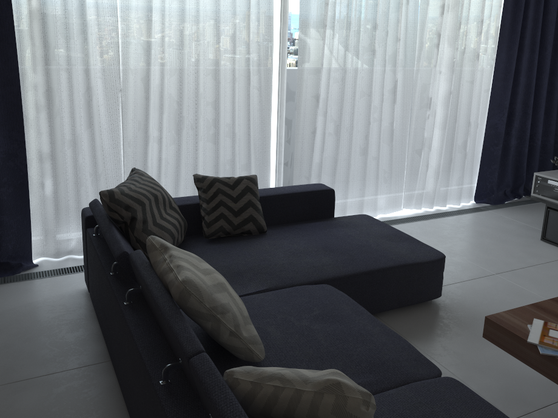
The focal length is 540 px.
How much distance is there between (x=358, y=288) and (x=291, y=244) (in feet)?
1.52

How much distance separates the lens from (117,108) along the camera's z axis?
348cm

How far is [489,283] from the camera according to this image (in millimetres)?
3489

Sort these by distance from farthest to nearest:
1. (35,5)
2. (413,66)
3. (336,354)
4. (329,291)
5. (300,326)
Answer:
(413,66)
(35,5)
(329,291)
(300,326)
(336,354)

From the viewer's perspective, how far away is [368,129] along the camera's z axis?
14.2 ft

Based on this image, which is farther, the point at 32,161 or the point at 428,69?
the point at 428,69

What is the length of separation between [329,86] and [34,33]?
210cm

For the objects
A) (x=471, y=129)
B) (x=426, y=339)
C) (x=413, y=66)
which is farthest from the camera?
(x=471, y=129)

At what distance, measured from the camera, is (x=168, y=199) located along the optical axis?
9.61 ft

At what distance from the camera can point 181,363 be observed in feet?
5.49

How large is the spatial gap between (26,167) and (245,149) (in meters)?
1.49

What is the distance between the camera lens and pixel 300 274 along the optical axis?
276 centimetres

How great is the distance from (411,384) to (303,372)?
0.66 meters

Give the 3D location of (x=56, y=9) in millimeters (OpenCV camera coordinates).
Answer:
(-1368, -1223, 3178)

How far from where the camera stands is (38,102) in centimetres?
328

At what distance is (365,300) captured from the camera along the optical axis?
2914 millimetres

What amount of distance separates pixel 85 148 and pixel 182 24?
1039 millimetres

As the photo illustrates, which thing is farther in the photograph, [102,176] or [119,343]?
[102,176]

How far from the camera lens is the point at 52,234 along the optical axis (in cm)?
354

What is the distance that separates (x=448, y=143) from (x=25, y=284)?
11.8 feet

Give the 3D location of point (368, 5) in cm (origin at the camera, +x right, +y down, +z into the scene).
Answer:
(70, -158, 407)

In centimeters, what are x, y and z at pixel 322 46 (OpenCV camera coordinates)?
(32, -121, 391)

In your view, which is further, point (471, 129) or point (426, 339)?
point (471, 129)
